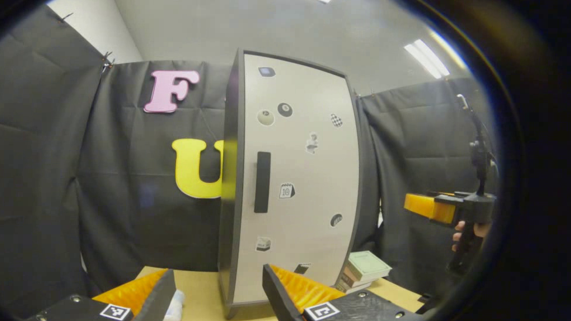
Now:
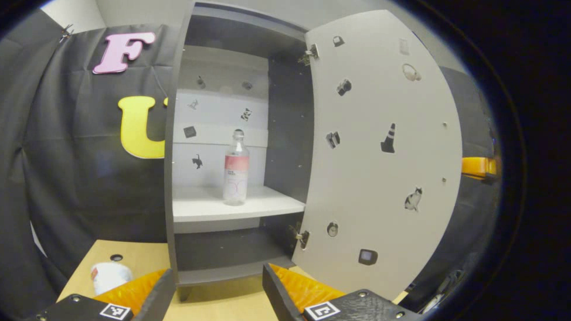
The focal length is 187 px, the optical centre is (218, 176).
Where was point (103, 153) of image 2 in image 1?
[159, 191]
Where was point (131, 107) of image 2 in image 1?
[184, 149]
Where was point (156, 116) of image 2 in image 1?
[207, 159]
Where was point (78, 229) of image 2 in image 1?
[128, 256]
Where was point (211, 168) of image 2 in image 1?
hidden
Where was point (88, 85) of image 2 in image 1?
[141, 123]
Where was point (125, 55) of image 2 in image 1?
[173, 94]
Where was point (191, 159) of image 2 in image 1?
hidden
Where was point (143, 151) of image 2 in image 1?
[197, 191]
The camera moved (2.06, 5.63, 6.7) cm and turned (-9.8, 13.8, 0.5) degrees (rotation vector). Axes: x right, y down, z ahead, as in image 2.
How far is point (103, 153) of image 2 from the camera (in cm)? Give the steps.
Match in image 1: (159, 191)
Lens distortion: too large to triangulate
Depth ≈ 68.9 cm
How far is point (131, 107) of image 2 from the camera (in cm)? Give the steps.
Match in image 1: (184, 149)
Lens distortion: too large to triangulate
Depth ≈ 70.0 cm
